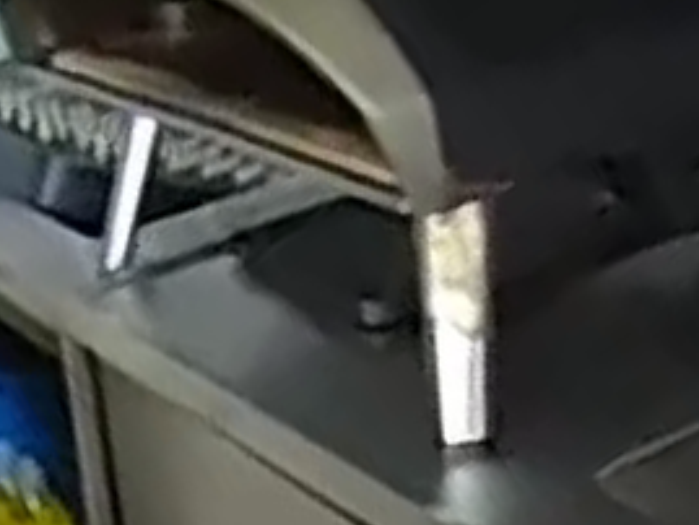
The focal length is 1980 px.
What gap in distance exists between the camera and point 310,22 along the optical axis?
1.27m

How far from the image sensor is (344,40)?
126.5cm

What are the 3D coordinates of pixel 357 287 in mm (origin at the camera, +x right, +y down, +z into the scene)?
(7, 21, 1673)

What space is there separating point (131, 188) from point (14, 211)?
16.0 cm

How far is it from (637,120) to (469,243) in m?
0.41

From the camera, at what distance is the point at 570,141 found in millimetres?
1751

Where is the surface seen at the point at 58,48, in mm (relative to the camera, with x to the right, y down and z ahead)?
(-246, -181, 1671)

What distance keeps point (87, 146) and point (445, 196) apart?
0.88 m

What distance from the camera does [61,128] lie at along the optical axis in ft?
6.94

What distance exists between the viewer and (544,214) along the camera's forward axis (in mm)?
1772

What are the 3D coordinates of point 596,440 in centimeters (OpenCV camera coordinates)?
(22.4, 16.2, 179.7)

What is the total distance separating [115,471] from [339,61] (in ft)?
2.41

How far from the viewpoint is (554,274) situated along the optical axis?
5.862 feet

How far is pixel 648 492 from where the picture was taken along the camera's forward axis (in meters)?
1.34

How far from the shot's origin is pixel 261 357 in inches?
65.22

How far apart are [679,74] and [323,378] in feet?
1.34

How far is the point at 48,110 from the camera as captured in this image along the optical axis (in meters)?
2.15
